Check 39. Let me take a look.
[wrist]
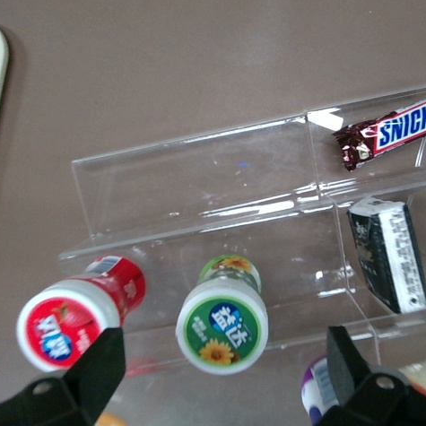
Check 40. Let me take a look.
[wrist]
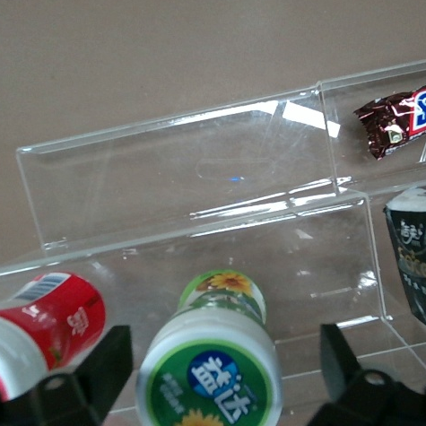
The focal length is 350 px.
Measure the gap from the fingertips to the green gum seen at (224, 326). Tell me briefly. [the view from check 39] Straight-line range from the fingertips to the green gum seen at (224, 326): 1.9 inches.
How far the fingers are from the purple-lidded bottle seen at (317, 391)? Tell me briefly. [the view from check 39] From the end effector fingertips to the purple-lidded bottle seen at (317, 391) it is 3.3 inches.
